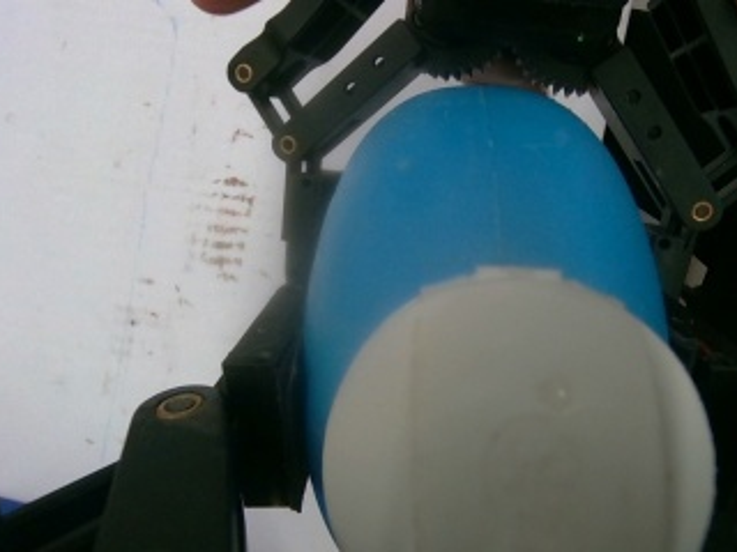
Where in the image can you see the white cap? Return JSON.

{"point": [519, 419]}

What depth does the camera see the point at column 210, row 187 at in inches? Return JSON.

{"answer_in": 14.3}

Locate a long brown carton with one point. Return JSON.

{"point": null}

